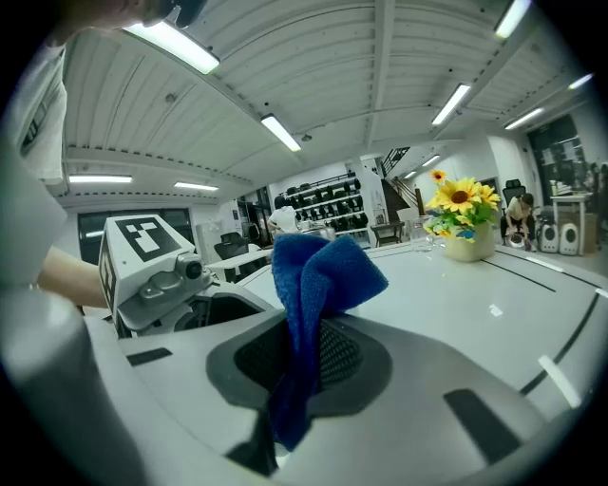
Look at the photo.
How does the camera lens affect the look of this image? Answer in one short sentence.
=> The wide fisheye lens bends straight lines and leaves the corners dark.
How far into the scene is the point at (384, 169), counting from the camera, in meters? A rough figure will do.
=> 4.4 metres
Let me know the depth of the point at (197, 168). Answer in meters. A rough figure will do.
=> 2.6 metres
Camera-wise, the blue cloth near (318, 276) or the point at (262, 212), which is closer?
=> the blue cloth near (318, 276)
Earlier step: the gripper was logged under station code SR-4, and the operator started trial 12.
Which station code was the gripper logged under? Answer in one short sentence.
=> The gripper was logged under station code SR-4.
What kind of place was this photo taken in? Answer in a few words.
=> A large indoor workspace
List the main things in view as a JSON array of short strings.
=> ["blue cloth", "gripper", "white device with a black-and-white marker", "yellow flowers in a pot", "white table", "ceiling lights", "black rack", "people"]
